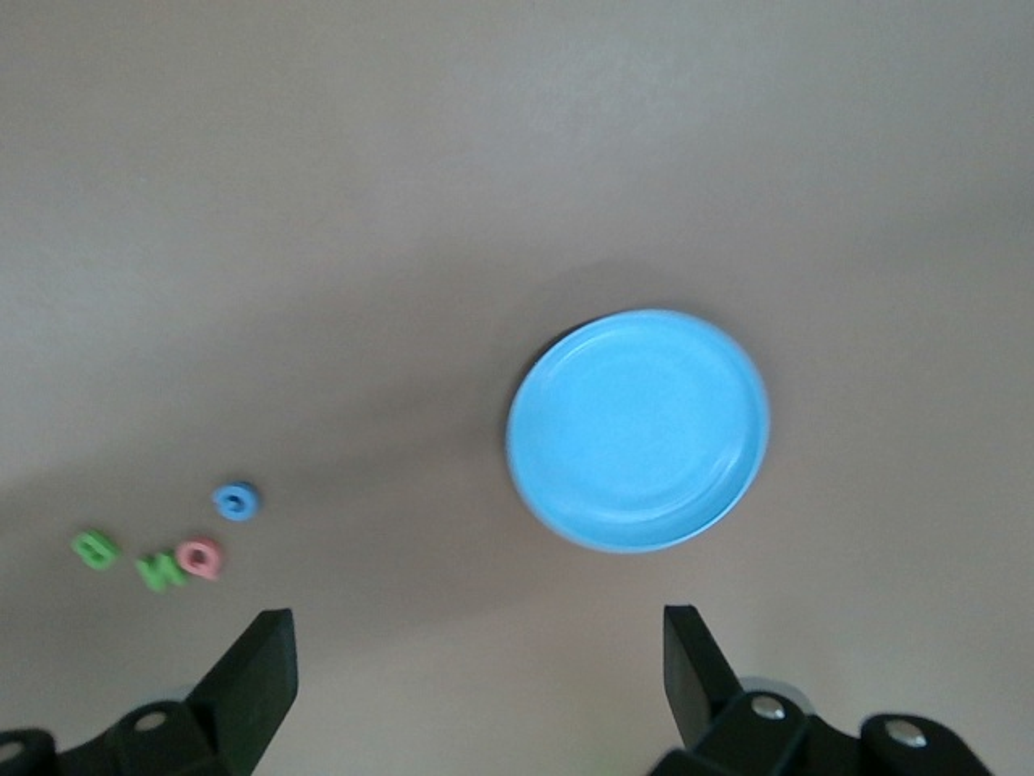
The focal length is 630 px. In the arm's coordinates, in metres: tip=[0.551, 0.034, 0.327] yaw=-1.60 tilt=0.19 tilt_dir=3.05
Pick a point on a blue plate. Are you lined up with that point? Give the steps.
Blue plate: pixel (637, 432)
Where the gripper would land: (506, 340)
Error right in the picture ≈ 0.103 m
Error up in the picture ≈ -0.075 m
Picture right, in the arm's axes = (cos(yaw), sin(yaw)) = (cos(-1.60), sin(-1.60)) = (-0.029, -1.000)
Picture up, in the arm's axes = (-sin(yaw), cos(yaw)) = (1.000, -0.029)
Move = error right × picture right + error up × picture up = 0.103 × (-0.029, -1.000) + (-0.075) × (1.000, -0.029) = (-0.078, -0.101) m
Target = tip + move = (0.551, 0.034) + (-0.078, -0.101) = (0.473, -0.067) m
Length of the move = √((-0.078)² + (-0.101)²) = 0.128 m
Lined up (within 0.02 m)? 0.128 ≥ 0.02, so no
